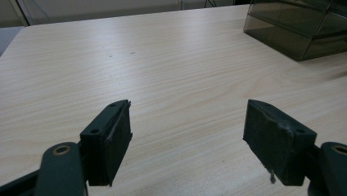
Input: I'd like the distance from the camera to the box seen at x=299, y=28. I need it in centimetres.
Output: 26.9 cm or so.
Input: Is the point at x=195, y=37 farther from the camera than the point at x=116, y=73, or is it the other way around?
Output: My answer is the point at x=195, y=37.
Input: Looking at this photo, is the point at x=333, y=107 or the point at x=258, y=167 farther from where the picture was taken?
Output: Farther: the point at x=333, y=107
